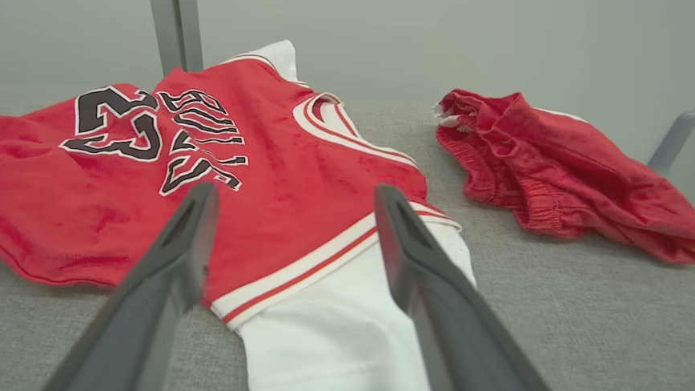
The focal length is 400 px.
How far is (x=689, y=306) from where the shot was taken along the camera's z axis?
0.261 metres

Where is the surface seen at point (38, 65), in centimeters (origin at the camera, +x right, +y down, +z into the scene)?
(-56.6, -23.8, 62.6)

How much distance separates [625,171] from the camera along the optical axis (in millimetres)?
260

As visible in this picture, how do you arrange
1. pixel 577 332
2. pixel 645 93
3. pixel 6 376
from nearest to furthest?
1. pixel 6 376
2. pixel 577 332
3. pixel 645 93

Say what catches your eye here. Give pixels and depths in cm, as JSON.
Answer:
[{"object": "jersey", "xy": [90, 197], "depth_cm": 21.7}]

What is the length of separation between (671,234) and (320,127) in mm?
234

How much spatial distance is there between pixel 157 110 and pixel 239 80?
95 millimetres

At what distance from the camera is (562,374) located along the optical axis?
0.212 m

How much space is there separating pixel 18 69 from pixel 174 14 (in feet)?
1.073

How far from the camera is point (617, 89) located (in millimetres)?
791

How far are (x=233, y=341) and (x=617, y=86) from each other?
0.856 meters

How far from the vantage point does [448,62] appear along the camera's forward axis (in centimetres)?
72.1

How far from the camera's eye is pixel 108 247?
199 mm

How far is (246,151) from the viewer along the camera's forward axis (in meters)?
0.304

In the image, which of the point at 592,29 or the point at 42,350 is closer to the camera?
the point at 42,350

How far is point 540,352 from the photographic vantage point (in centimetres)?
21.8

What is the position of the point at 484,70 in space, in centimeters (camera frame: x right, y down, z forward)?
(24.2, -22.5, 73.7)

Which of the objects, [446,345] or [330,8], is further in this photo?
[330,8]
